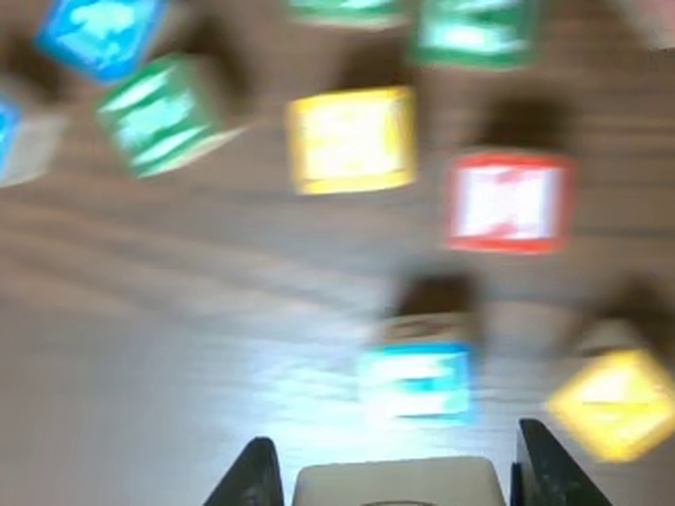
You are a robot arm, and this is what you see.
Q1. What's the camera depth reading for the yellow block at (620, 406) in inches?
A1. 8.5 inches

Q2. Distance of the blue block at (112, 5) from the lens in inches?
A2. 8.3 inches

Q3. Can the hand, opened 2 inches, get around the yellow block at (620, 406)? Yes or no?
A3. yes

